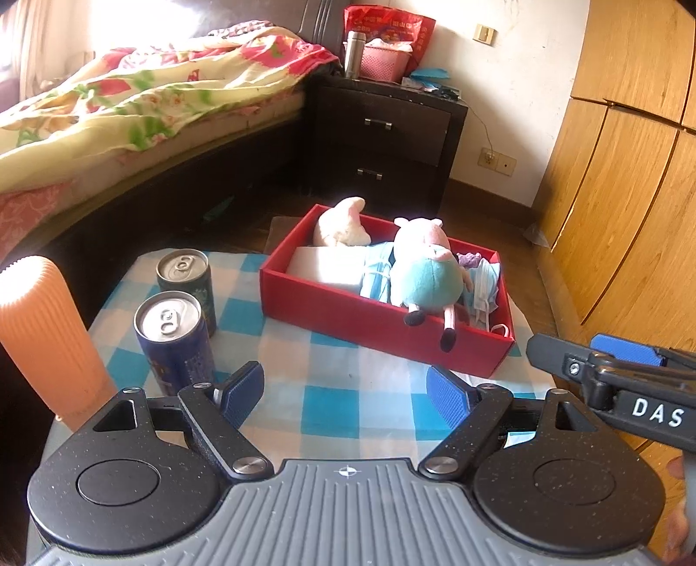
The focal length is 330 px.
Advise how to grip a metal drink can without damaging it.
Grip its sides gently, keeping it upright
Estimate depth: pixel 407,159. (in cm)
103.5
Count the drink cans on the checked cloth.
Two
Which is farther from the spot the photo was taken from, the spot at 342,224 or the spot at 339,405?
spot at 342,224
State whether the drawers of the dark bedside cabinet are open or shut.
Shut
